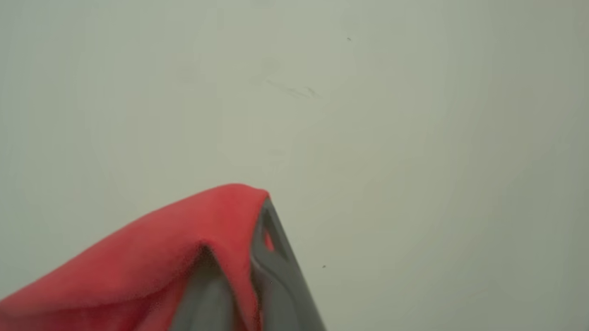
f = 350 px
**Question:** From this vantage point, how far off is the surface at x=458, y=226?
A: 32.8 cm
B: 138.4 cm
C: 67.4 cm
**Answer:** C

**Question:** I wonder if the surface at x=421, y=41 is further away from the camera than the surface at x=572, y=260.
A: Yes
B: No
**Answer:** B

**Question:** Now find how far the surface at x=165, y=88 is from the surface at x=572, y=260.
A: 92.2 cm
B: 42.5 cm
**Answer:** A

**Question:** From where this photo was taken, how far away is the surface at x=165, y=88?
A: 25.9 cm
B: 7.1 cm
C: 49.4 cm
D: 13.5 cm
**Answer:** C

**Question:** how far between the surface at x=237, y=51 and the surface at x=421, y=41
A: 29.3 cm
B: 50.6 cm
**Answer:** A

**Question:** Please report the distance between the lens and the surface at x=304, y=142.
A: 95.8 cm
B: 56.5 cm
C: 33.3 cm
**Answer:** B

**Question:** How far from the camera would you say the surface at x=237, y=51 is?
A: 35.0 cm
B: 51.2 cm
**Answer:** B

